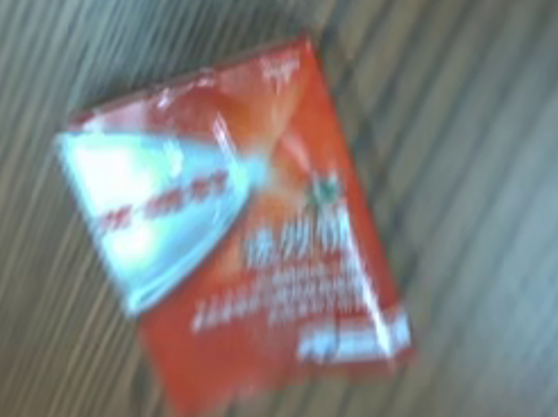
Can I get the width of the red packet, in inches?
Approx. 2.7 in
